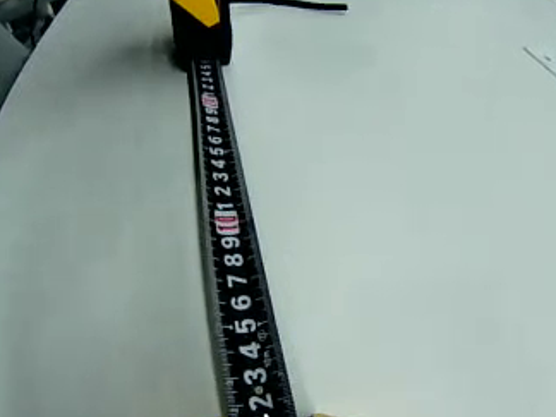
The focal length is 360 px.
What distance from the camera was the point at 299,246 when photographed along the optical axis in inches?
6.66

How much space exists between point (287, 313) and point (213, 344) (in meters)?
0.034

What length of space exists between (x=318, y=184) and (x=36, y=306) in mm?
160

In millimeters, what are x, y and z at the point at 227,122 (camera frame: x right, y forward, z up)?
(-30, 212, 52)

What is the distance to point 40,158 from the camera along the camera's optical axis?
0.697ft

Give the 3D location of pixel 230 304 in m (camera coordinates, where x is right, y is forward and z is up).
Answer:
(-0.019, 0.140, -0.038)

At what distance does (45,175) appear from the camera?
0.202 m

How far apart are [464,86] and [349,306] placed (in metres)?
0.225

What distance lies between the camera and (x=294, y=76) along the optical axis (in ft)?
0.853

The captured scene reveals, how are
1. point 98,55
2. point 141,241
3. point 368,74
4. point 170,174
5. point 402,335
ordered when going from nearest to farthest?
point 402,335, point 141,241, point 170,174, point 368,74, point 98,55

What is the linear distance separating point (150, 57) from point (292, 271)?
0.785 feet

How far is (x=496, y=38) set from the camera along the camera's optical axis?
351mm

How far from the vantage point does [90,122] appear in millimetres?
233

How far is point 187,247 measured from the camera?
16.8cm

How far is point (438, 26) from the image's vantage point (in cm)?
34.7

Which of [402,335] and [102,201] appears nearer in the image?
[402,335]

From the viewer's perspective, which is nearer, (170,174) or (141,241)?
(141,241)

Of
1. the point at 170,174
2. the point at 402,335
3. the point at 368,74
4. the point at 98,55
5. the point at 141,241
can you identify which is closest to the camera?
the point at 402,335

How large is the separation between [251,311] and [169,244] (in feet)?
0.187

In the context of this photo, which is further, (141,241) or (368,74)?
(368,74)

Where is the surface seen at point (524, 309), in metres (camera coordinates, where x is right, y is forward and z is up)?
(0.124, 0.147, -0.047)

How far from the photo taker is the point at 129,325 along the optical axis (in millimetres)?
144

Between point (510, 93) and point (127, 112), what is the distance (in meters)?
0.318
